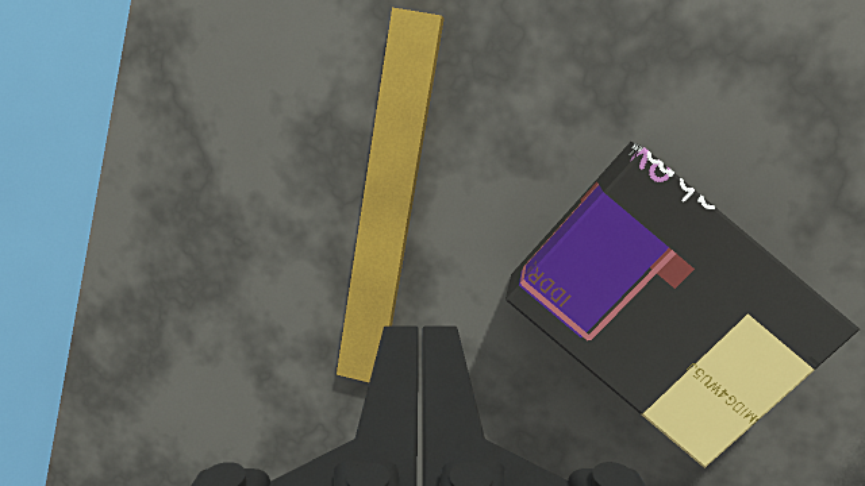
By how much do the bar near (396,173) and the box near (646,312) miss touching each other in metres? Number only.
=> 0.034
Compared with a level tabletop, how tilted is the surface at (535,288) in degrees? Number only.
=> 0
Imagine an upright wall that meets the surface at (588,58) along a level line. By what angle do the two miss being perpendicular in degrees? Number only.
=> 0
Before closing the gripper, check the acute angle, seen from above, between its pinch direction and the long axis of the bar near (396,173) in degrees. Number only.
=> 80
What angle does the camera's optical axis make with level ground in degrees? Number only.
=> 75
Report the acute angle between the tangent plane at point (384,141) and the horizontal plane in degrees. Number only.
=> 0
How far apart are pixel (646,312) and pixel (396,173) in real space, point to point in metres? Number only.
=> 0.082
